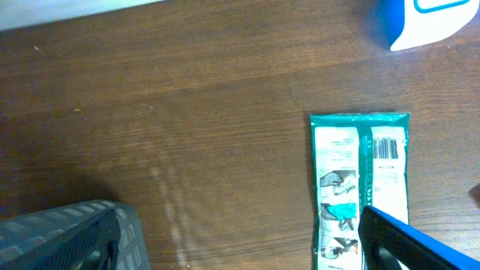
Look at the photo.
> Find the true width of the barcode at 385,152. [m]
Approx. 0.034 m
